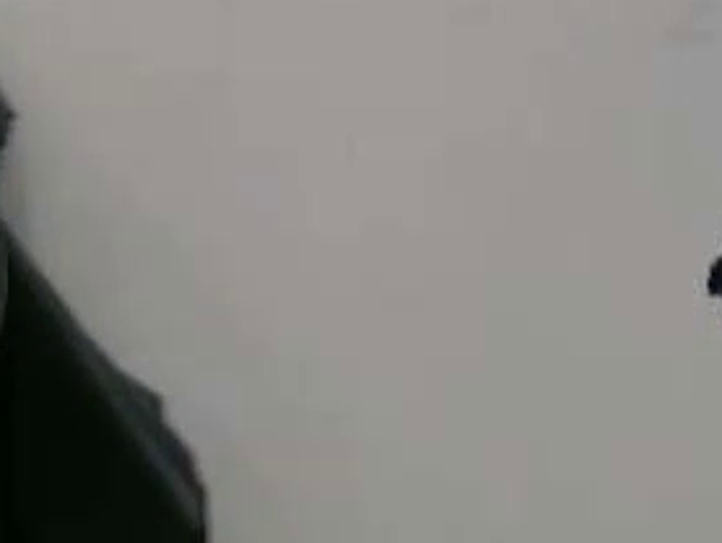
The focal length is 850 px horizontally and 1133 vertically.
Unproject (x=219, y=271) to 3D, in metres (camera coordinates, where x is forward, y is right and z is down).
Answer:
(0.445, -0.076, 0.000)

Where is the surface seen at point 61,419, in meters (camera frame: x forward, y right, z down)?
(0.400, -0.147, 0.054)

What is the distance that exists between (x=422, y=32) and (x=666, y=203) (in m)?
0.15

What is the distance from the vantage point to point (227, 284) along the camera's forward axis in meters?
0.45

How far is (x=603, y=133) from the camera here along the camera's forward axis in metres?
0.48

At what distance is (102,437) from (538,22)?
285mm

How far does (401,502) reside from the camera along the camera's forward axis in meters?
0.47

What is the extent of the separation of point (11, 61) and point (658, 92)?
353 mm

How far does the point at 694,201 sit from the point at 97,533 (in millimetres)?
348

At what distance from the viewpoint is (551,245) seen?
1.562ft

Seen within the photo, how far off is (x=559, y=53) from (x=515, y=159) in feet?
0.17

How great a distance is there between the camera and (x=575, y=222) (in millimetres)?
478

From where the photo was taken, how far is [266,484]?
45.3 centimetres

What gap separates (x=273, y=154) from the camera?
1.473ft

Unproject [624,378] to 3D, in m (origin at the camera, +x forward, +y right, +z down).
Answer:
(0.485, 0.144, 0.044)

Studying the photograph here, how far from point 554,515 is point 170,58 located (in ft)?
0.92

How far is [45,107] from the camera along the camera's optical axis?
428 mm

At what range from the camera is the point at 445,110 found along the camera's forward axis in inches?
18.28
